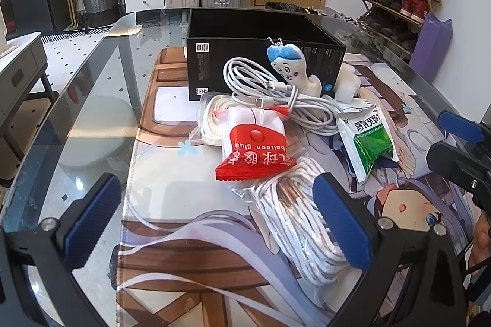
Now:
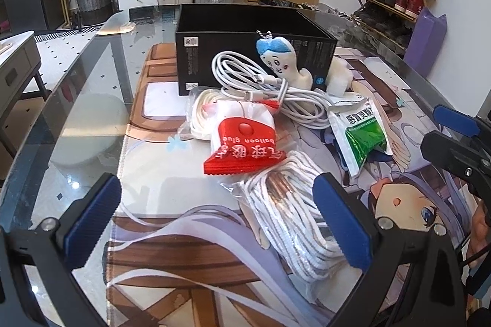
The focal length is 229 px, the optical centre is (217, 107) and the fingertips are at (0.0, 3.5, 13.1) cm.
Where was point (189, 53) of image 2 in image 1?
[200, 58]
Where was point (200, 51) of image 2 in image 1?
[211, 57]
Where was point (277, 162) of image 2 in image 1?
[287, 169]
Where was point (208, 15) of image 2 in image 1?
[218, 20]
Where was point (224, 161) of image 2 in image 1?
[236, 168]
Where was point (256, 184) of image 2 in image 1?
[266, 190]
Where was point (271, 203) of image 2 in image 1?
[282, 209]
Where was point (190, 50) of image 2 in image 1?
[201, 56]
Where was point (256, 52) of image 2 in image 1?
[267, 59]
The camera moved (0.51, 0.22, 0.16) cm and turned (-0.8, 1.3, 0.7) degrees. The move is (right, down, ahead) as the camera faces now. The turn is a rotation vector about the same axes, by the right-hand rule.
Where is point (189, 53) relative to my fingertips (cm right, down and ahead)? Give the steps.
Same point in image 1: (200, 58)
Lens distortion: small
Corrected for the turn = (200, 58) rotated by (0.8, -1.3, -0.7) degrees = (194, 55)
Disparity in x = 194 - 189 = 5 px, too small to triangulate
Depth by eye: about 21.9 cm
Right of the camera: about -2.8 cm
Down from the camera: about -5.4 cm
From the fingertips = (right, down, depth) - fingertips = (-2.8, -5.4, 21.9) - (0.0, 3.5, 13.1) = (-2.8, -8.9, 8.8) cm
Is that point where the fingertips would close? no
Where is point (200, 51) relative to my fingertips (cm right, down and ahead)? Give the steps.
Same point in image 1: (211, 57)
Lens distortion: small
Corrected for the turn = (211, 57) rotated by (0.8, -1.3, -0.7) degrees = (205, 54)
Disparity in x = 205 - 200 = 5 px, too small to triangulate
Depth by eye: about 21.9 cm
Right of the camera: about -1.7 cm
Down from the camera: about -5.5 cm
From the fingertips = (right, down, depth) - fingertips = (-1.7, -5.5, 21.9) - (0.0, 3.5, 13.1) = (-1.7, -9.0, 8.8) cm
Is that point where the fingertips would close? no
